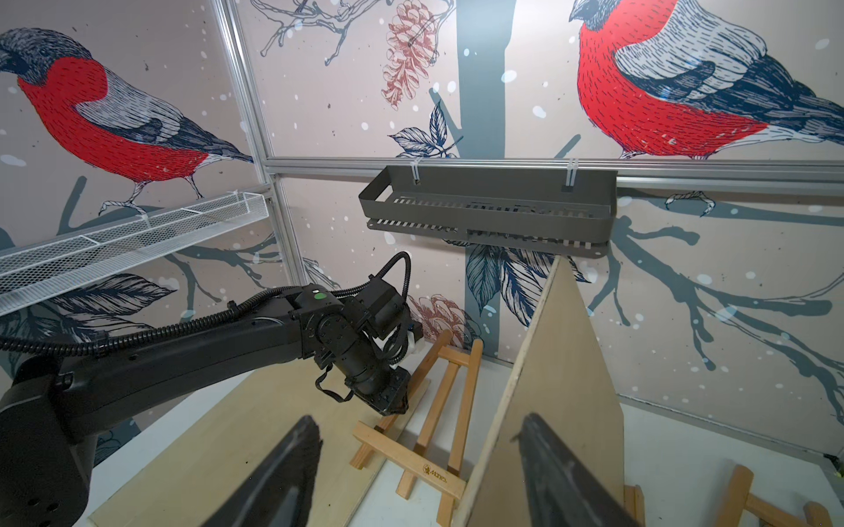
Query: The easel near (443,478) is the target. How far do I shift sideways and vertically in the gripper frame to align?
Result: 3.1 cm right / 33.7 cm down
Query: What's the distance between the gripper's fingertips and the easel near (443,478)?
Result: about 38.0 cm
